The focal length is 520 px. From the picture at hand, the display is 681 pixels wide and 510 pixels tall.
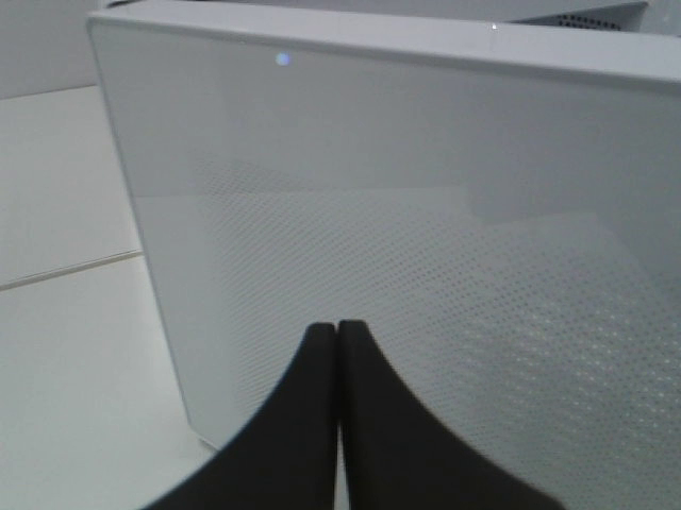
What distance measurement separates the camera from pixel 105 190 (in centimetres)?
65.7

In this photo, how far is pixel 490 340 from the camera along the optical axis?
16.7cm

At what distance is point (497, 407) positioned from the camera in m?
0.178

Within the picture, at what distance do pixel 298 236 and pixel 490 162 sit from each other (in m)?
0.081

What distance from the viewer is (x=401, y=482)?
6.2cm

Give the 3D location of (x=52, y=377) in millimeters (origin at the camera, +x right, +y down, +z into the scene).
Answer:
(-231, 118, 429)

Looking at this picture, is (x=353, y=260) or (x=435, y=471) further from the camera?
(x=353, y=260)

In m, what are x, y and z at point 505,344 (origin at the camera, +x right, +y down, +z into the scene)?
(0.052, 0.035, 0.164)

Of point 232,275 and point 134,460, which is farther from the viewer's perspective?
point 134,460

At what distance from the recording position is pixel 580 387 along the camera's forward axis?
155 mm

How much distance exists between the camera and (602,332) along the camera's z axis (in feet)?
0.470

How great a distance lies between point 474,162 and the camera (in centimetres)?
14.1

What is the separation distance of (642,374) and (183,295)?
199 millimetres

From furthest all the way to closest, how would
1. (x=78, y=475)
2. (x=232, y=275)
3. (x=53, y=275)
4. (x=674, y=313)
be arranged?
1. (x=53, y=275)
2. (x=78, y=475)
3. (x=232, y=275)
4. (x=674, y=313)

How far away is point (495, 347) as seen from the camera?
16.7 centimetres

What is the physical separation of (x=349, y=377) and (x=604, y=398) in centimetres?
9.8

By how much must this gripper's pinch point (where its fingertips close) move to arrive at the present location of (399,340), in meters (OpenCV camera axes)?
(0.022, 0.008, 0.071)

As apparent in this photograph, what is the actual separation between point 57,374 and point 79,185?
317 millimetres

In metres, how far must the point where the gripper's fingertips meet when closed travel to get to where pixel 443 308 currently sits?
0.063

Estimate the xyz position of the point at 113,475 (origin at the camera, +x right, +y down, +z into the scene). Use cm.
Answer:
(-14.6, 15.9, 34.5)

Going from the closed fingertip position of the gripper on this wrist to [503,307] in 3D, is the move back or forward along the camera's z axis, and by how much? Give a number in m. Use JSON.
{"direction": "forward", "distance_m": 0.037}

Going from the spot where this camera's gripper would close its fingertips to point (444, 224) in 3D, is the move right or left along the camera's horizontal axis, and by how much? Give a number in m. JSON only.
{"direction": "right", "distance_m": 0.032}

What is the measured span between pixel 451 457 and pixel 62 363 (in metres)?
0.453

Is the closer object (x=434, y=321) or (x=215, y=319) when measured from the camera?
(x=434, y=321)

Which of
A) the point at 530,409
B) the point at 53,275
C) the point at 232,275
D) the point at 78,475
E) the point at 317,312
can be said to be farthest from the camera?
the point at 53,275

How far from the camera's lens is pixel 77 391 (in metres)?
0.413

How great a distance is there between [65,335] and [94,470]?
0.524 feet
